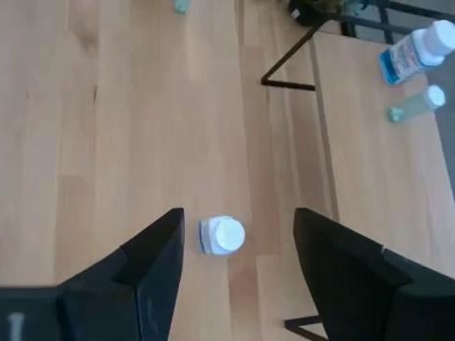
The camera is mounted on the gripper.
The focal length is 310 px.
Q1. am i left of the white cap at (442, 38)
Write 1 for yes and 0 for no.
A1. 1

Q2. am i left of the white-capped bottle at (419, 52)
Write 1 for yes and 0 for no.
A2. 1

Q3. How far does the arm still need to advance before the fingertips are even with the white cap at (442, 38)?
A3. 29.3 centimeters

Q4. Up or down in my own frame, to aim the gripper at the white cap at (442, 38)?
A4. up

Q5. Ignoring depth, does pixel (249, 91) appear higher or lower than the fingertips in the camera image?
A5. higher

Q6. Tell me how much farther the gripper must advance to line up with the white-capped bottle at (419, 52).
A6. 31.1 centimeters

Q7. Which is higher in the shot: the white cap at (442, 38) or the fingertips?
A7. the white cap at (442, 38)

